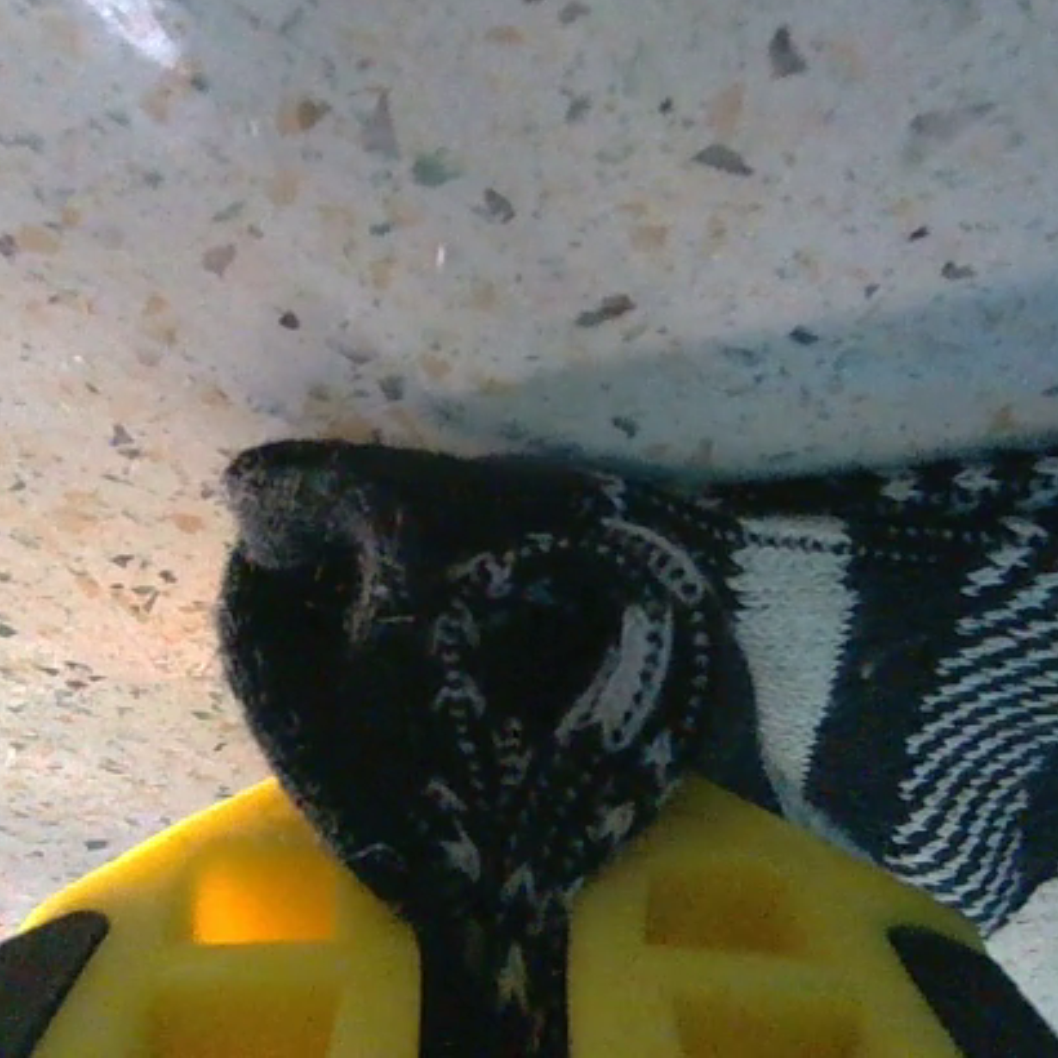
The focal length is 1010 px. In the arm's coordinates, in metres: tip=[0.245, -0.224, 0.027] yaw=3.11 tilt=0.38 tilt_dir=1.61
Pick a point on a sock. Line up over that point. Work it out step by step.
Sock: at (507, 646)
Where the gripper would land: (489, 621)
Gap right in the image ≈ 0.000 m
Gap up in the image ≈ 0.022 m (as if seen from straight overhead; perspective puts the point's pixel below the landing spot)
Image right, in the arm's axes = (cos(yaw), sin(yaw)) = (cos(3.11), sin(3.11)) = (-1.000, 0.032)
Image up, in the arm's axes = (-sin(yaw), cos(yaw)) = (-0.032, -1.000)
Move = gap right × image right + gap up × image up = 0.000 × (-1.000, 0.032) + 0.022 × (-0.032, -1.000) = (-0.001, -0.022) m
Target = tip + move = (0.245, -0.224) + (-0.001, -0.022) = (0.244, -0.246) m
Distance to move = √((-0.001)² + (-0.022)²) = 0.022 m
Lined up before the move (within 0.02 m)? 0.022 ≥ 0.02, so no
